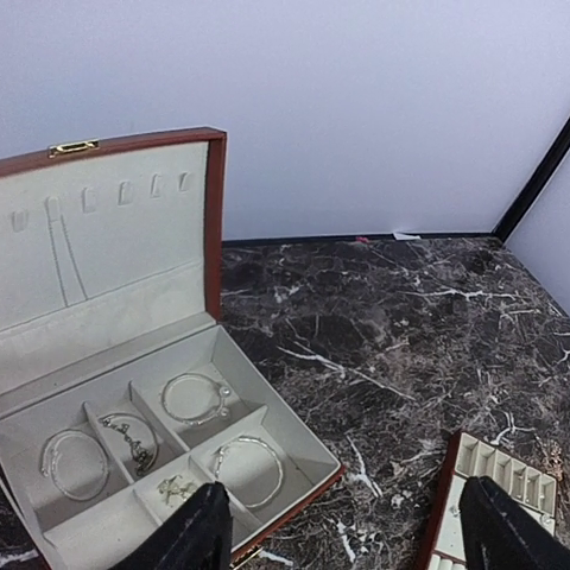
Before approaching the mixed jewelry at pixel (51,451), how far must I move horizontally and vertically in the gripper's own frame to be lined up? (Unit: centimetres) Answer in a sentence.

Move the gripper 23.8 centimeters to the left and 14.1 centimeters down.

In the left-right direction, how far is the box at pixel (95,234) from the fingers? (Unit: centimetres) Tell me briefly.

That's 17.1 centimeters to the left.

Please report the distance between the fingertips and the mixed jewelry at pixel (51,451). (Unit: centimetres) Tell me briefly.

Something like 30.0 centimeters.

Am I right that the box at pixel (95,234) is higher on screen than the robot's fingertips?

Yes.

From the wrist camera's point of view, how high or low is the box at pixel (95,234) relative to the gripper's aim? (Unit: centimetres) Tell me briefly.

I'd say 2.0 centimeters up.

